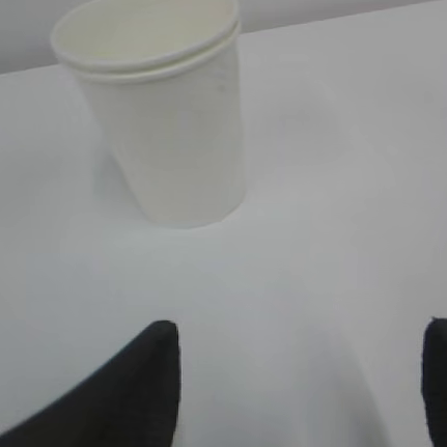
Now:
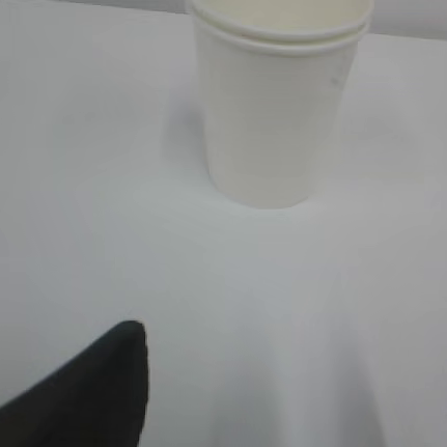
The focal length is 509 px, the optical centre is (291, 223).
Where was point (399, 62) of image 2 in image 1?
[311, 48]
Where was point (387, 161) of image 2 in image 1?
[314, 146]
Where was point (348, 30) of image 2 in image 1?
[217, 38]
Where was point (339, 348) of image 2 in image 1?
[295, 338]
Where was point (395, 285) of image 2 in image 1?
[339, 263]
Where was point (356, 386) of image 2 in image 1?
[316, 368]
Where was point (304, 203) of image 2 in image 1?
[240, 209]
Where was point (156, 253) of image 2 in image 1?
[104, 298]
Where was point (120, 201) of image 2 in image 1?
[62, 258]
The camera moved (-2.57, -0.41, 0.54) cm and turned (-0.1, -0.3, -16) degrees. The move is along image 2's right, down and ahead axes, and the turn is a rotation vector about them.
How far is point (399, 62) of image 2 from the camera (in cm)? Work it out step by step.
In image 1: (311, 48)
Lens distortion: small
Without the rotation = (311, 48) rotated by (0.1, 0.3, 16) degrees = (361, 60)
Disparity in x = 361 − 399 = -38 px
Pixels from centre = 361 − 291 = 70 px
Depth = (focal length × move right − pixels from centre × move ahead) ÷ disparity = (509 × (-2.57) − 70 × 0.54) ÷ (-38) = (-1308.13 − 37.8) ÷ (-38) = -1345.93 ÷ (-38) = 35.4 cm
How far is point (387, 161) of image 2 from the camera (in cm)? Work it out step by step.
In image 1: (314, 146)
Lens distortion: small
Without the rotation = (314, 146) rotated by (0.1, 0.3, 16) degrees = (337, 155)
Disparity in x = 337 − 387 = -50 px
Pixels from centre = 337 − 291 = 46 px
Depth = (focal length × move right − pixels from centre × move ahead) ÷ disparity = (509 × (-2.57) − 46 × 0.54) ÷ (-50) = (-1308.13 − 24.84) ÷ (-50) = -1332.97 ÷ (-50) = 26.7 cm
